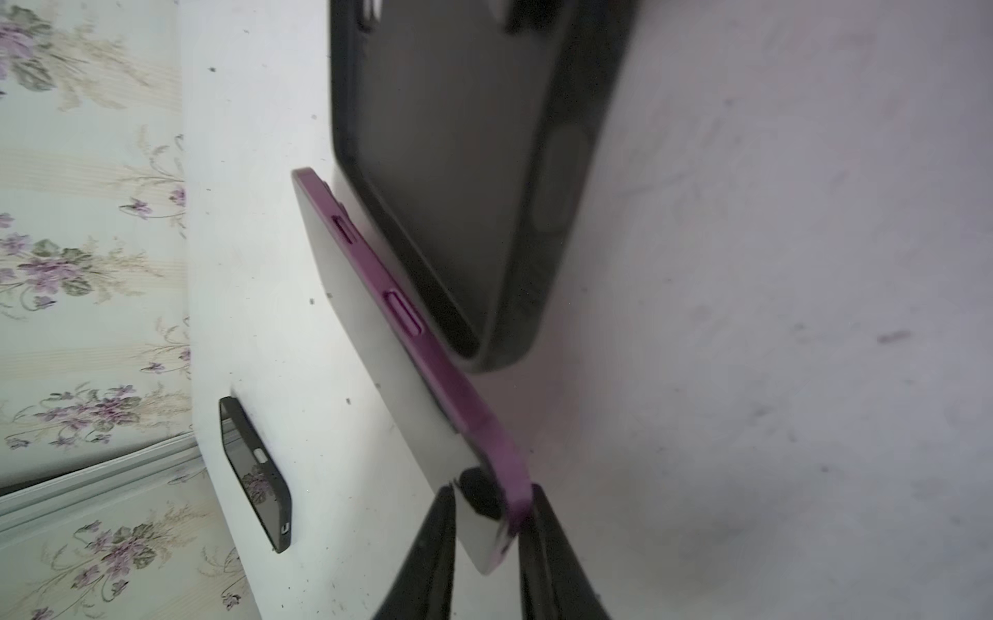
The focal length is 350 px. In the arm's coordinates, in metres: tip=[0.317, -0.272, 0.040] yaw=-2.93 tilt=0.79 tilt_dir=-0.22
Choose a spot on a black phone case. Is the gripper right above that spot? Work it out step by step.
Black phone case: pixel (229, 403)
Where the gripper would land: (543, 460)
Gap right in the image ≈ -0.369 m
Gap up in the image ≈ -0.086 m, ignoring height (the point only appears above the landing spot because of the viewpoint)
Image right, in the arm's axes = (cos(yaw), sin(yaw)) = (cos(-2.93), sin(-2.93)) = (-0.978, -0.210)
Image up, in the arm's axes = (-sin(yaw), cos(yaw)) = (0.210, -0.978)
Move = gap right × image right + gap up × image up = -0.369 × (-0.978, -0.210) + (-0.086) × (0.210, -0.978) = (0.343, 0.162) m
Target = tip + move = (0.317, -0.272) + (0.343, 0.162) = (0.660, -0.110) m
Distance to move = √(0.343² + 0.162²) = 0.379 m
Lined up (within 0.02 m)? 0.379 ≥ 0.02, so no
